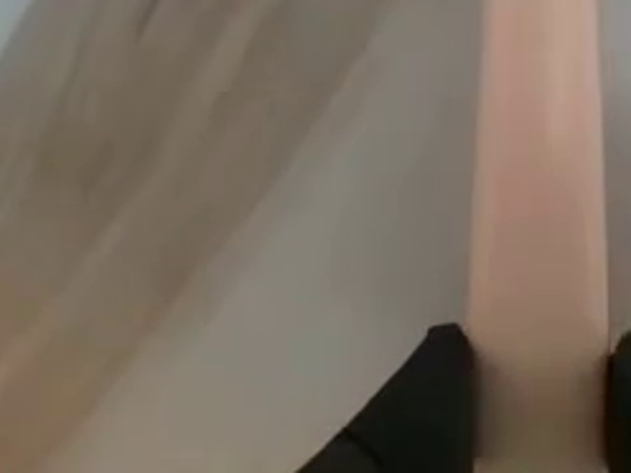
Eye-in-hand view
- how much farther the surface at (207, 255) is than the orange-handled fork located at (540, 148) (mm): 26
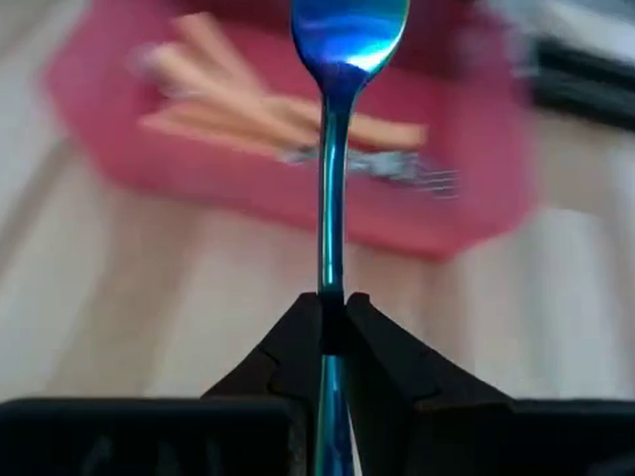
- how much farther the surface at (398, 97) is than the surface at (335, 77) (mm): 249
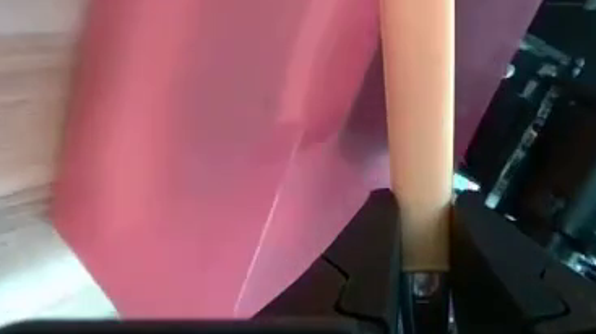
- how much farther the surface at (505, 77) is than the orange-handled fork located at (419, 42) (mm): 182
